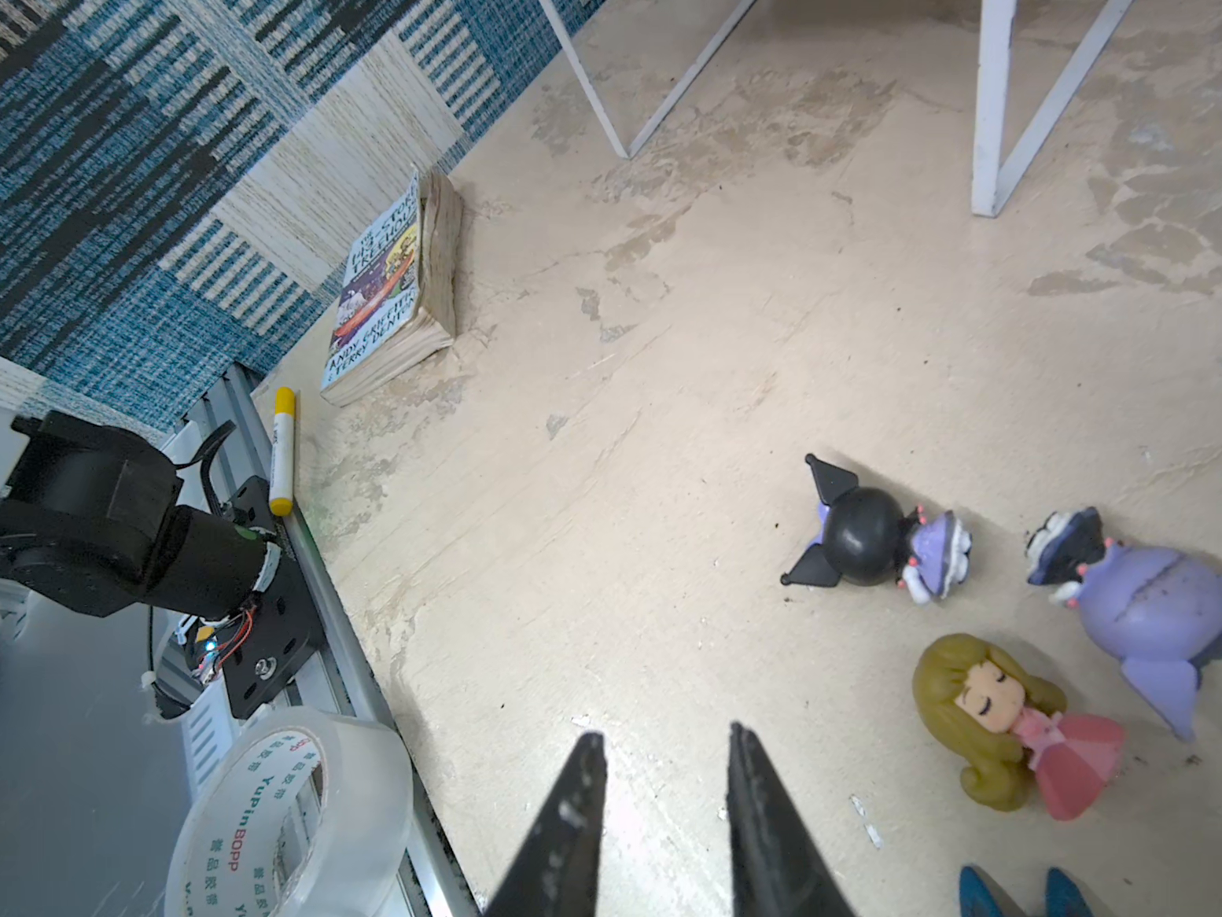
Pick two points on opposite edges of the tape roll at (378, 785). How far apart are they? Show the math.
Real size ≈ 10.8 cm
Opposite edges: (183, 824), (410, 824)
Size in the image = 410 − 183 = 227 px
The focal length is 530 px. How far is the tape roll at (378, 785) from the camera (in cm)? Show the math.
Distance = focal length × real size / size in the image = 530 × 10.8 / 227 = 25.2 cm
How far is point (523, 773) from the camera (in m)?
0.253
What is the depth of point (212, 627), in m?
0.380
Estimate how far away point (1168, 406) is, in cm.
20.8
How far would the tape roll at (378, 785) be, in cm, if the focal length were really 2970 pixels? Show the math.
Distance = focal length × real size / size in the image = 2970 × 10.8 / 227 = 141.3 cm
